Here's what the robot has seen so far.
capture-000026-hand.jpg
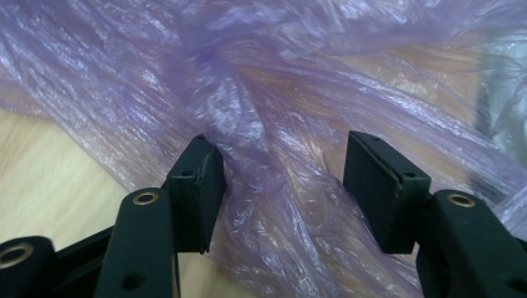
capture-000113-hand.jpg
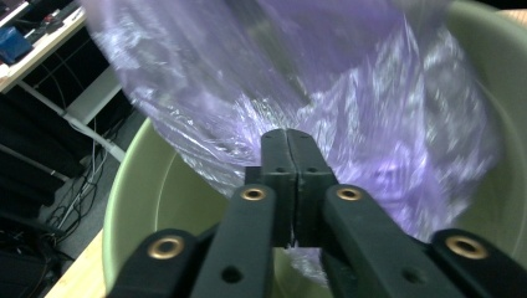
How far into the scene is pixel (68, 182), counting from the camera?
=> 183.8 cm
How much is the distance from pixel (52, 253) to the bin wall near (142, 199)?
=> 163.4 cm
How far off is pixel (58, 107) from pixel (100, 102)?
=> 23.5 cm
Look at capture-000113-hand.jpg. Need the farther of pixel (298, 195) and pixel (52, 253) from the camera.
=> pixel (52, 253)
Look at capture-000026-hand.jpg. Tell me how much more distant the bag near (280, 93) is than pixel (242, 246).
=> 3.4 cm
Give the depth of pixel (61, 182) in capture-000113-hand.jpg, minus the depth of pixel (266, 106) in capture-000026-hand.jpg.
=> 169.9 cm
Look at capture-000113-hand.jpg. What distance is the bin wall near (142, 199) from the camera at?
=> 17.0 cm
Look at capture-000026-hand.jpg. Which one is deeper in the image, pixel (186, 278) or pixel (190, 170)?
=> pixel (186, 278)
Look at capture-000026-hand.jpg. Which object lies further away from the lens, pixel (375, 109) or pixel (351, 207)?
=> pixel (375, 109)
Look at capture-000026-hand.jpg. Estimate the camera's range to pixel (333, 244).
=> 10.1 cm
